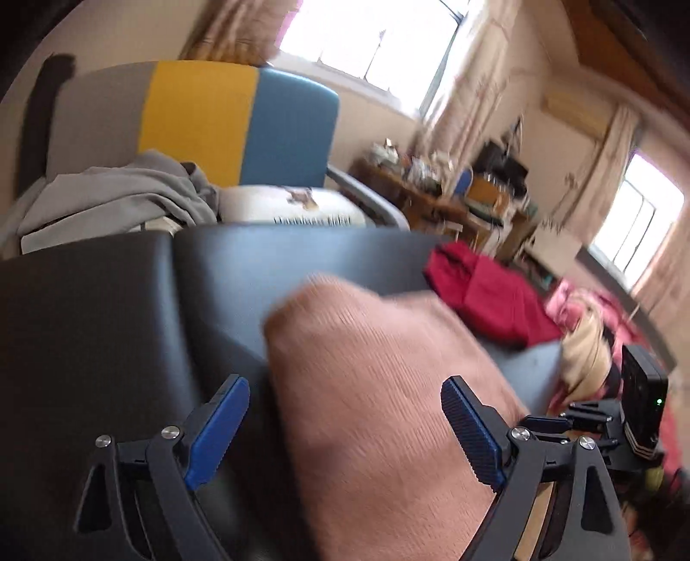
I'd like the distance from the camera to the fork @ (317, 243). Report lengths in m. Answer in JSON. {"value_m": null}
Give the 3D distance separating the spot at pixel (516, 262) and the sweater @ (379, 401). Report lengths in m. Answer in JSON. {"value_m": 2.88}
